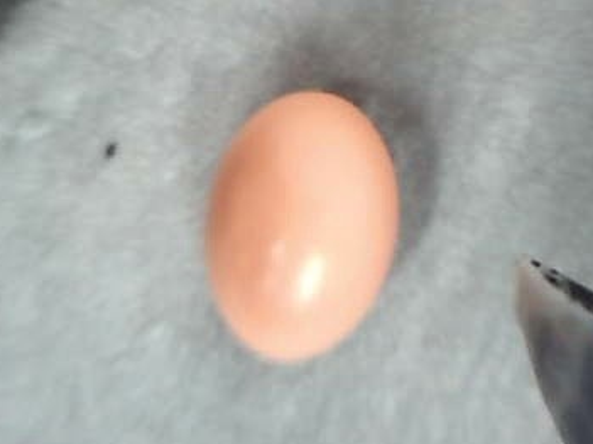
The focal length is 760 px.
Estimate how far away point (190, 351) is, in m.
0.192
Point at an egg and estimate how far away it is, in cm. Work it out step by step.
Pixel: (301, 223)
Opposite edges: (302, 92), (302, 358)
Apparent span = 358 - 92 = 266 px
Physical span ~ 5.7 cm
Depth = focal length * physical span / apparent span = 760 * 5.7 / 266 = 16.3 cm
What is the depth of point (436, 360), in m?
0.185
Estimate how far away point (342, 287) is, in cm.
15.6
